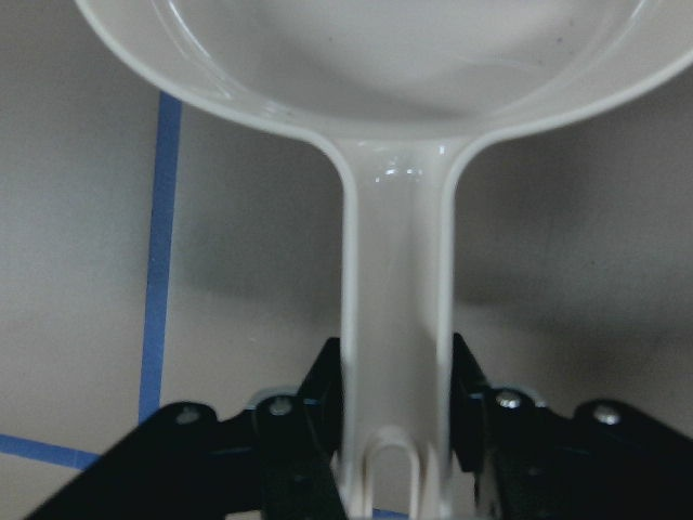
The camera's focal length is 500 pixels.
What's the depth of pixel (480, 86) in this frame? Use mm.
173 mm.
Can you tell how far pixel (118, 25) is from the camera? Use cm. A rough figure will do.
15 cm.
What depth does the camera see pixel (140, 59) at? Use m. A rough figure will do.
0.15 m.
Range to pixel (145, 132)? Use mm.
215 mm.
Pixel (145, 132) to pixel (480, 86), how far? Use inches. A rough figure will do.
5 in.
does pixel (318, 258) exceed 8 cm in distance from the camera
Yes.
